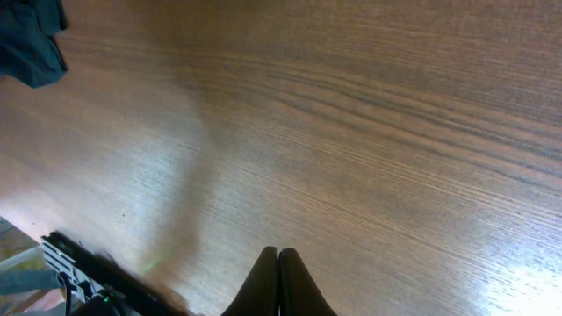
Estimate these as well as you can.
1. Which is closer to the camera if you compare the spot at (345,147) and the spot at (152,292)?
the spot at (345,147)
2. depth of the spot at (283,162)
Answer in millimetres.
about 252 mm
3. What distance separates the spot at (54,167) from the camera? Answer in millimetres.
about 444 mm
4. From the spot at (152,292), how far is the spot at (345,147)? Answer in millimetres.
about 364 mm
